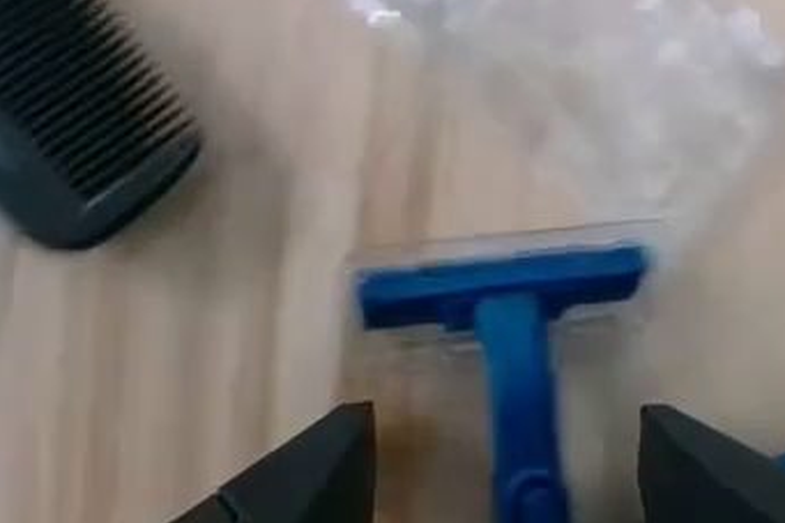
Spin the picture half a turn in its own plane. Which side of the black comb near (3, 38) is the blue razor near (505, 351) on then, left or right? left
So that the arms' paths don't cross, which object should the left-hand arm in the image handle, the blue razor near (505, 351) or the black comb near (3, 38)? the black comb
